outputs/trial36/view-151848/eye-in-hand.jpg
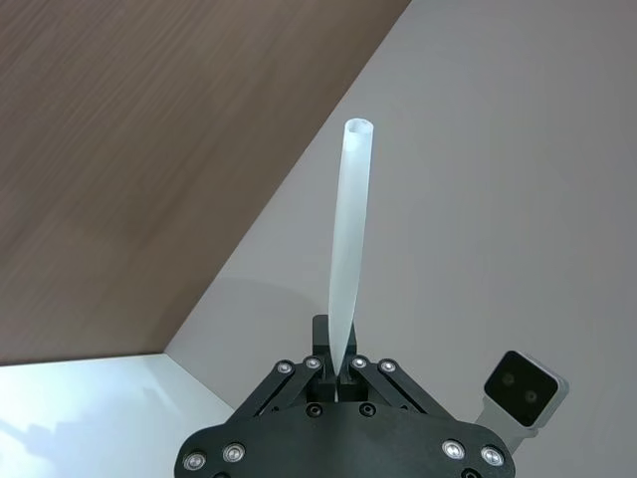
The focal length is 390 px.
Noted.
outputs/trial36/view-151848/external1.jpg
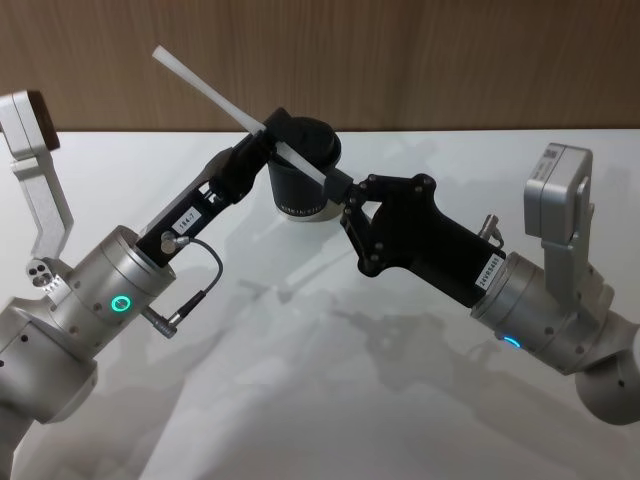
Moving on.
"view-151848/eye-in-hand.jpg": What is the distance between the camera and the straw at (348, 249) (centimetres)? Approx. 15.8 cm.
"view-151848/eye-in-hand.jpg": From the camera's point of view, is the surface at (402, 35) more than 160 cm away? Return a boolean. False
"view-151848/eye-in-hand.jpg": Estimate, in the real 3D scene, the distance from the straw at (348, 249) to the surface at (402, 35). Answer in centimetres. Approx. 76.6 cm.
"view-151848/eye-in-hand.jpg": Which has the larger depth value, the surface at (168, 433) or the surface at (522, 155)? The surface at (522, 155).
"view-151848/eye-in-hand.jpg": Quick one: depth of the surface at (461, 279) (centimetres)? Approx. 68.8 cm.
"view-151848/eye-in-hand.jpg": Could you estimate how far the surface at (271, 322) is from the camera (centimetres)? Approx. 78.7 cm.
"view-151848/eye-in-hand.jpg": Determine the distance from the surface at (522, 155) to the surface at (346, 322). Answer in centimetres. Approx. 65.5 cm.
